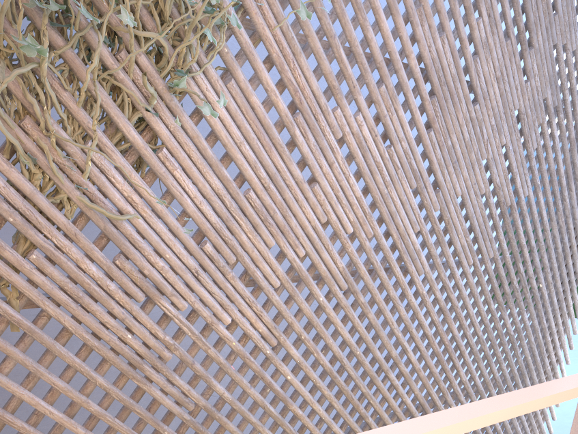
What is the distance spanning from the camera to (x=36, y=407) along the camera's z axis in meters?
1.52

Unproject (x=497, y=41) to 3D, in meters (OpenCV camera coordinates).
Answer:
(0.90, -0.70, 2.94)

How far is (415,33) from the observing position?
257 centimetres

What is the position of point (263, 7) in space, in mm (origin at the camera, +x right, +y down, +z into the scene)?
(-76, -571, 2050)

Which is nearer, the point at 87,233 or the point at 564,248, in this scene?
the point at 87,233

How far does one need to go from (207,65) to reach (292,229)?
581mm

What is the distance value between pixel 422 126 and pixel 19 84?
1.60 metres

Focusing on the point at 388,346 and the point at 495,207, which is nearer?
the point at 388,346

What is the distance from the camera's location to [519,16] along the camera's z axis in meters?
3.04

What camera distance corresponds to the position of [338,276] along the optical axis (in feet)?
7.69

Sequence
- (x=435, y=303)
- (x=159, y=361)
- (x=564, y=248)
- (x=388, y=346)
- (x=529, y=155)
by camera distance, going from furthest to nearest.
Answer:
(x=564, y=248), (x=529, y=155), (x=435, y=303), (x=388, y=346), (x=159, y=361)

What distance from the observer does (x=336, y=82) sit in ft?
7.45

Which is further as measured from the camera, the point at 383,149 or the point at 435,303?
the point at 435,303

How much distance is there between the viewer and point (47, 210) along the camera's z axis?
5.18ft

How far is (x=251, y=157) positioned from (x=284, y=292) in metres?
1.89

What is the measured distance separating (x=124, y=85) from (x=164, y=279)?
51 centimetres

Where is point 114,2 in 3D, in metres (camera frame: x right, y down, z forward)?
(-0.44, -0.50, 1.76)

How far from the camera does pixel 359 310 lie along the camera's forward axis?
13.8ft

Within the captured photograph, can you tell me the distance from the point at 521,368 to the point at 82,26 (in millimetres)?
3114

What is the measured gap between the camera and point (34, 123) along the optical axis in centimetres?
157

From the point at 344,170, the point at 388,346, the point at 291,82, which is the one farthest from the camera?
the point at 388,346

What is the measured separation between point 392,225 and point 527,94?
3.70ft

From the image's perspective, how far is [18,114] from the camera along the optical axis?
5.19ft
